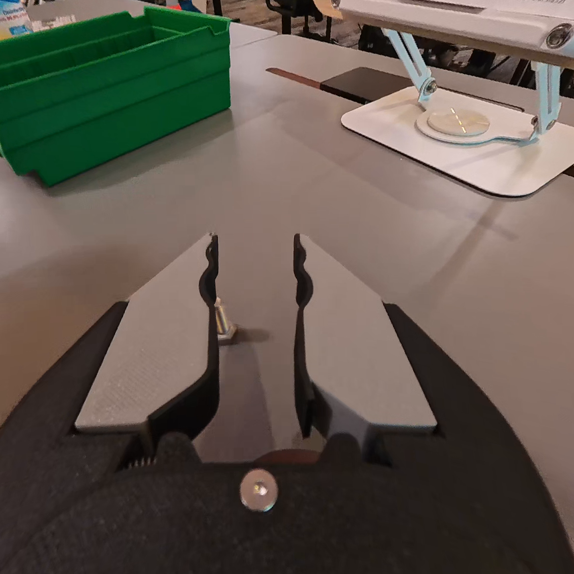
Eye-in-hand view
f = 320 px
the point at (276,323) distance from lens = 22.2 centimetres
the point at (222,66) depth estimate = 39.3 centimetres
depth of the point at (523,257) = 25.7 centimetres
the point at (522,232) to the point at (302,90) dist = 36.1 centimetres
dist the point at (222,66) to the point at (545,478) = 48.1 centimetres
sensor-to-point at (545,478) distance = 17.0 centimetres
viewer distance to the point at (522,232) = 27.4 centimetres
